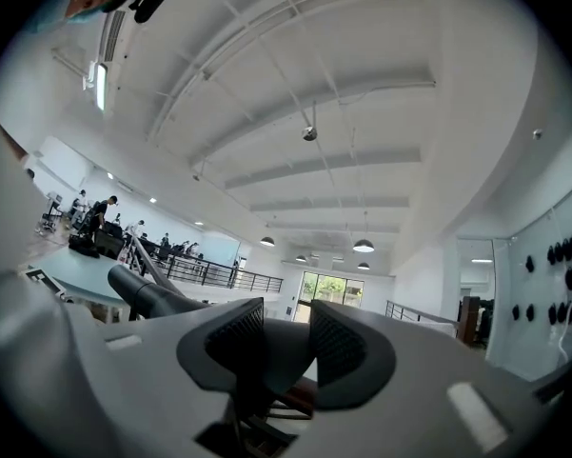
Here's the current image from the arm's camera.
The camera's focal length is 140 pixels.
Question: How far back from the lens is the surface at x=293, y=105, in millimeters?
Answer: 1998 mm.

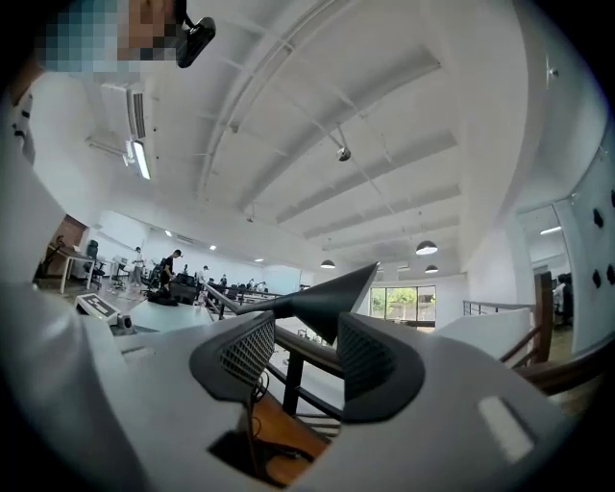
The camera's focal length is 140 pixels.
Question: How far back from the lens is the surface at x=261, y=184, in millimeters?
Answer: 3632 mm.

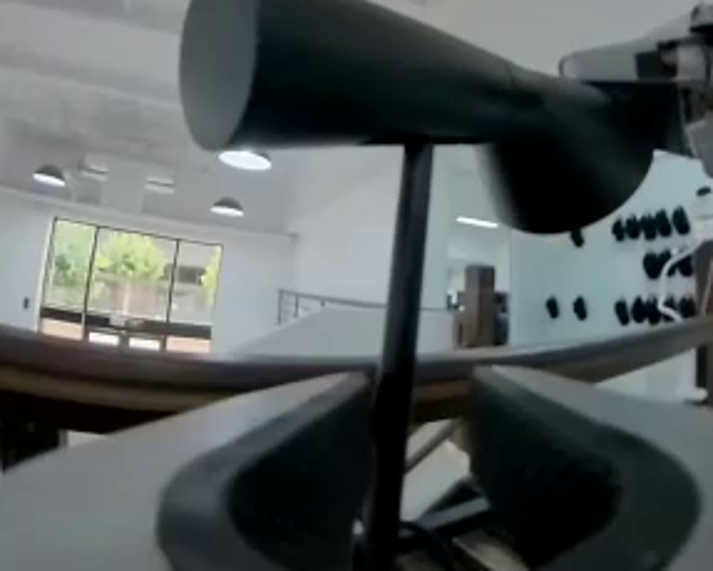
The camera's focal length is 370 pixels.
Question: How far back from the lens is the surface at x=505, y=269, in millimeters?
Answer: 4183 mm.

